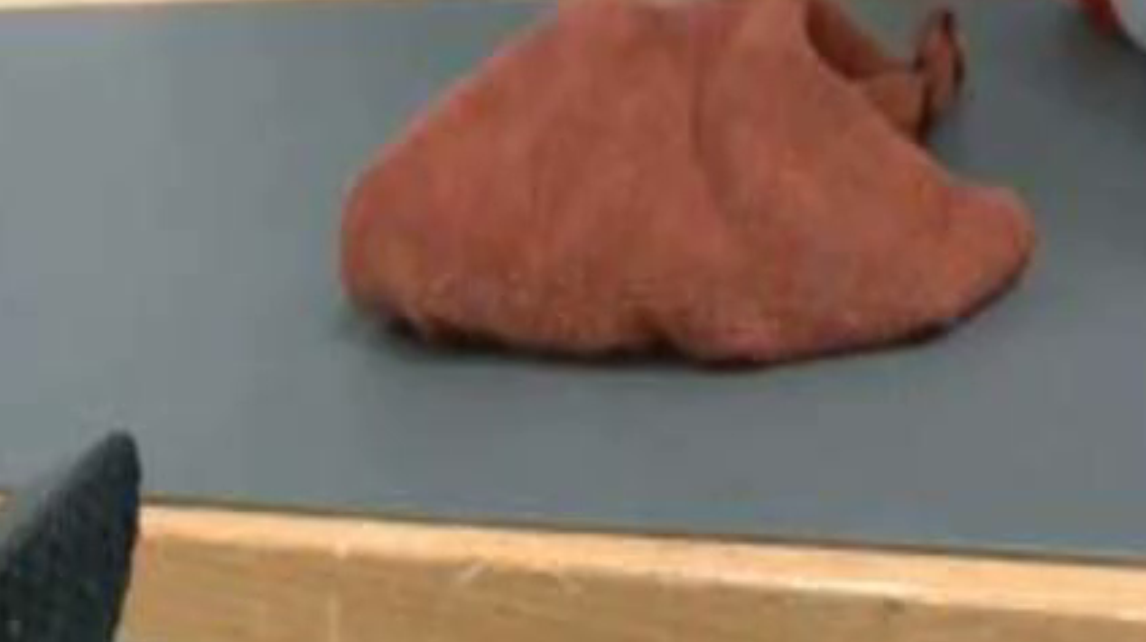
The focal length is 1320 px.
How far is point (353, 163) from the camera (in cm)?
41.9
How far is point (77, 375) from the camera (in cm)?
30.6
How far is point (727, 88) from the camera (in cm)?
31.4
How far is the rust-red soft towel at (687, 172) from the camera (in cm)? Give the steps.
True size ≈ 13.2 cm
Opposite edges: (354, 191), (933, 159)
Size in pixels = sqrt((933 - 354)^2 + (191 - 159)^2) = 580 px
Depth = focal length * true size / size in pixels = 1320 * 13.2 / 580 = 30.0 cm
